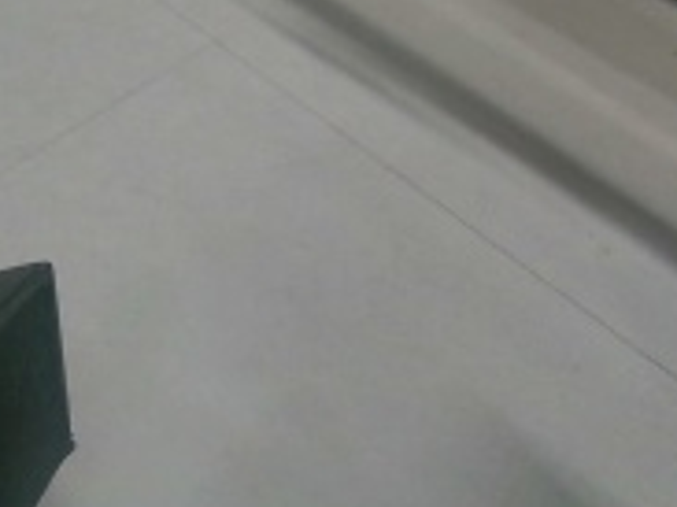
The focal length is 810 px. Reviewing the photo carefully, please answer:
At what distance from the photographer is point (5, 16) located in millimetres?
181

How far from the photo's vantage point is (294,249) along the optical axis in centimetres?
15.0

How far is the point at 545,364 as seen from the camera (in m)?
0.14

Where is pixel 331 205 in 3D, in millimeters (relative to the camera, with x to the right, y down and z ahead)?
(-1, -9, 156)

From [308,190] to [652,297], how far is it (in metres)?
0.07

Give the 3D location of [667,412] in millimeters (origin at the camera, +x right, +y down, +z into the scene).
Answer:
(56, 27, 136)

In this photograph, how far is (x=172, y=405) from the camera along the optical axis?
13.1 cm

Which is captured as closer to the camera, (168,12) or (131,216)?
(131,216)

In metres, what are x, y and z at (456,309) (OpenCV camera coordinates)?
(0.021, 0.010, 0.145)

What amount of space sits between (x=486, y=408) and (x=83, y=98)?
0.339 ft

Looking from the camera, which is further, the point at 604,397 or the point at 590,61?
the point at 590,61

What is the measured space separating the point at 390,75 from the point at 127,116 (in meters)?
0.06

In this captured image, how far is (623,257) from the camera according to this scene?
154mm

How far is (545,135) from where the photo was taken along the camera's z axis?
170mm

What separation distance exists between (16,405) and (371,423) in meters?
0.07

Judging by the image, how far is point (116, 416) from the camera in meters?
0.13

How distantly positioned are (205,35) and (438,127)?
57mm

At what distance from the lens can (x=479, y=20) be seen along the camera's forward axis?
0.622 feet

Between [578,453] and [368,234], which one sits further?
[368,234]

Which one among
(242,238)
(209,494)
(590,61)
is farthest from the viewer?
(590,61)

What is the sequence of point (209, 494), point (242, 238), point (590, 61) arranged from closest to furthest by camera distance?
point (209, 494) → point (242, 238) → point (590, 61)

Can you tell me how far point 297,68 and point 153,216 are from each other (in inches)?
1.94

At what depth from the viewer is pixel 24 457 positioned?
0.269 feet
